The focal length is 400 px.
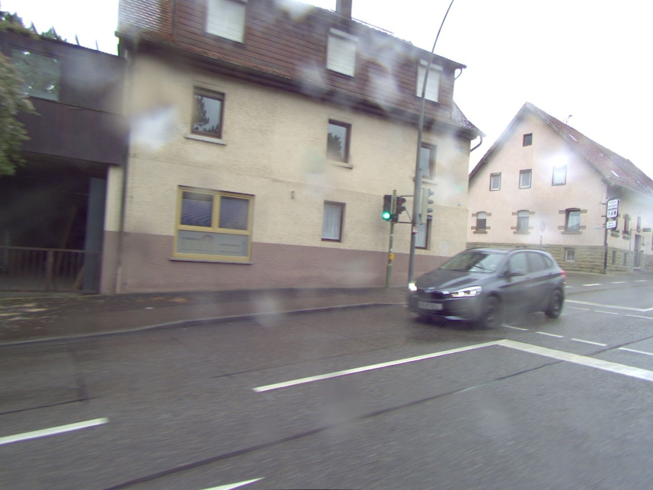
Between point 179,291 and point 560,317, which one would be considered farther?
point 179,291

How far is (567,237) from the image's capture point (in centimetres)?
2672

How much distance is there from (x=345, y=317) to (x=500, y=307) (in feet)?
19.6

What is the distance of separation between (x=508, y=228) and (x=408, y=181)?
61.0 feet

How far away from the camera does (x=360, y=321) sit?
13463 mm

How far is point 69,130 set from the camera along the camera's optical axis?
9.42 m

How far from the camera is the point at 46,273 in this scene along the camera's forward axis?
449 inches

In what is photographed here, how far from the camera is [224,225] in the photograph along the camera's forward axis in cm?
1144

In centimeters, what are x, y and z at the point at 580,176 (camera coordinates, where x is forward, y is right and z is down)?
(2635, 1634, -424)

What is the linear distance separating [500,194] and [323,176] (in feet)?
72.2

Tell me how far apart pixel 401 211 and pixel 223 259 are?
257 inches

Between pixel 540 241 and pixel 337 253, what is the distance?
20.6 m

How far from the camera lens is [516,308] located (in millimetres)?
8533

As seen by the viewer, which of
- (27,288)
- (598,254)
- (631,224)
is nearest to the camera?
(27,288)

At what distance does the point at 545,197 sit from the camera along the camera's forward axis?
91.7ft

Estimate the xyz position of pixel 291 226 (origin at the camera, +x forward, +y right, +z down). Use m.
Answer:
(12.33, -1.09, -0.55)

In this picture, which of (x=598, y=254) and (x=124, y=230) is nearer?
(x=124, y=230)

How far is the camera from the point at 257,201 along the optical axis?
38.6ft

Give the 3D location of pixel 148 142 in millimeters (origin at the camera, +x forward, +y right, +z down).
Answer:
(10377, -4635, -2570)

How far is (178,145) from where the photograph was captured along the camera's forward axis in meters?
10.7

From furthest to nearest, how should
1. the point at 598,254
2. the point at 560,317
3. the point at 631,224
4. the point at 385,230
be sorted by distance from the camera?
the point at 631,224 > the point at 598,254 > the point at 385,230 > the point at 560,317

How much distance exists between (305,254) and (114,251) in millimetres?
5353

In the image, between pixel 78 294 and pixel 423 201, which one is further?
pixel 423 201
